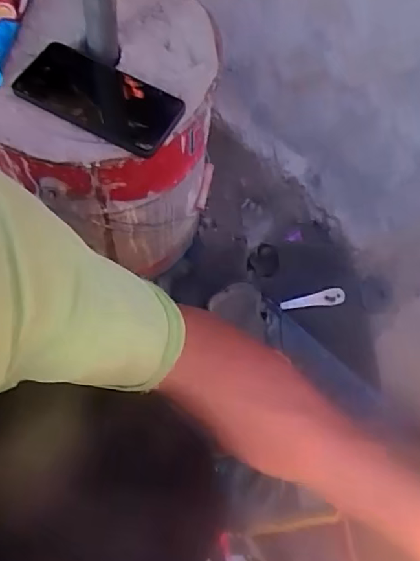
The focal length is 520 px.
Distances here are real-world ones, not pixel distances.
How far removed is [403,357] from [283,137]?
1.308ft

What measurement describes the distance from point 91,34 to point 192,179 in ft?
0.68

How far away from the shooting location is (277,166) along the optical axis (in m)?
0.85

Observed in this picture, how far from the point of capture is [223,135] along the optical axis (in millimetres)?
866

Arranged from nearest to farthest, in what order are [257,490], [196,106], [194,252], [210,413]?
[210,413] < [196,106] < [257,490] < [194,252]

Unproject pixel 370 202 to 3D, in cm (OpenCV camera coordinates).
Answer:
(27.0, -13.2, 87.6)

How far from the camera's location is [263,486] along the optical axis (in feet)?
2.15

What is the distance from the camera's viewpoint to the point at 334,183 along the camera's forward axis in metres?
0.86

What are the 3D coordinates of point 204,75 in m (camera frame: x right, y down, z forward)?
(-0.006, -0.223, 0.550)

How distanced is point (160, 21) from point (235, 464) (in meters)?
0.54

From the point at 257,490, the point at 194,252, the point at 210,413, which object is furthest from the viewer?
the point at 194,252

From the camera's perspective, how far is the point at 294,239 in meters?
0.87

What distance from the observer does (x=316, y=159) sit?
33.78 inches

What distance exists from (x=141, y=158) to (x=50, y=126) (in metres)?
0.10

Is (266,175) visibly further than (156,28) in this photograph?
Yes

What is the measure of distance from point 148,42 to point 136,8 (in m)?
0.05

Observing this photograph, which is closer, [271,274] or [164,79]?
[164,79]

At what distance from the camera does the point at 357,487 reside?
42.1cm

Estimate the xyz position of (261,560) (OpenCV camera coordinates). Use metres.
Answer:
(0.061, 0.330, 0.638)

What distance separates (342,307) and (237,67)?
1.461ft

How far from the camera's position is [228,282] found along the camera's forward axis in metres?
0.81

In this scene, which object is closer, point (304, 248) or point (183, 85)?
point (183, 85)

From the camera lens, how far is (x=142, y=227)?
647mm
